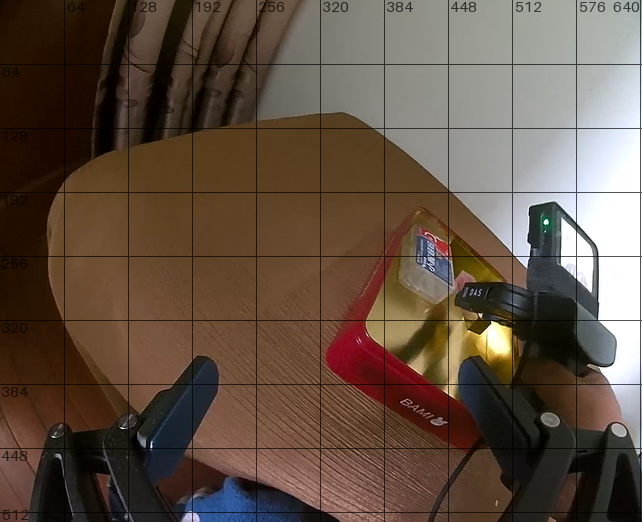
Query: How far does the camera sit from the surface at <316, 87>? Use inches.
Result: 26.4 in or so.
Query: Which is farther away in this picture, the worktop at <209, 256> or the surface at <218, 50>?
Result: The surface at <218, 50> is the farther one.
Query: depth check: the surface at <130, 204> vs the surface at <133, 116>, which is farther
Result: The surface at <133, 116> is the more distant one.
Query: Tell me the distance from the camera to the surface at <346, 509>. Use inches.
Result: About 6.7 in from the camera.
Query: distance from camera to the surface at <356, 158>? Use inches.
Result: 20.1 in or so.
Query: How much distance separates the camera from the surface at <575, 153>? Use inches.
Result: 15.0 in from the camera.
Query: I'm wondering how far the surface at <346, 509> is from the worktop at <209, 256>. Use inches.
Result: They're about 10.1 in apart.
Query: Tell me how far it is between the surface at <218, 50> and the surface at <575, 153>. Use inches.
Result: The distance is about 33.8 in.
